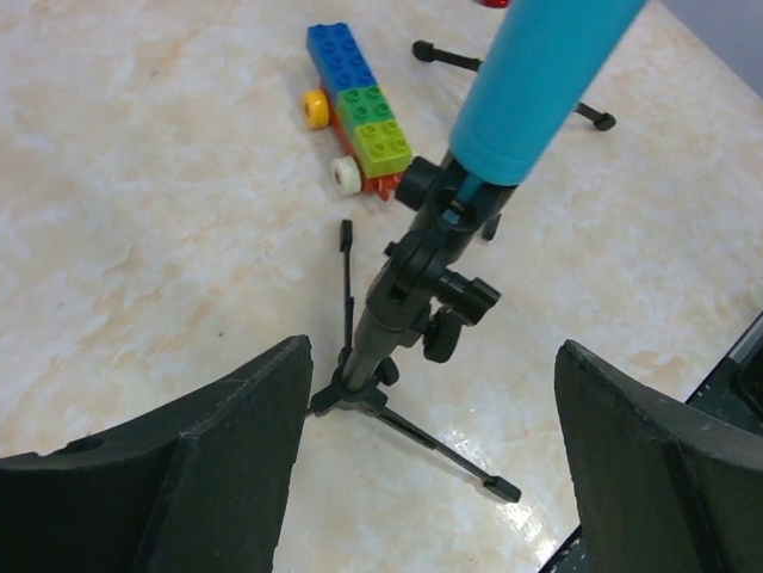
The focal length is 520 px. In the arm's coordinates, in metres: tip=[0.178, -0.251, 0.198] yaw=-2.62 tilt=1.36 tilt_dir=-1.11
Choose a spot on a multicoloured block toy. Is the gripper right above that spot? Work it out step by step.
Multicoloured block toy: pixel (372, 166)
Spot straight below the gripper: (350, 458)
Gap right in the picture ≈ -0.003 m
Gap up in the picture ≈ 0.183 m
Picture right, in the arm's axes = (cos(yaw), sin(yaw)) = (cos(-2.62), sin(-2.62)) = (-0.867, -0.498)
Picture up, in the arm's axes = (-sin(yaw), cos(yaw)) = (0.498, -0.867)
Move = gap right × picture right + gap up × picture up = -0.003 × (-0.867, -0.498) + 0.183 × (0.498, -0.867) = (0.094, -0.157) m
Goal = tip + move = (0.178, -0.251) + (0.094, -0.157) = (0.272, -0.408) m
Distance to move = √(0.094² + (-0.157)²) = 0.183 m
Lined up (within 0.02 m)? 0.183 ≥ 0.02, so no
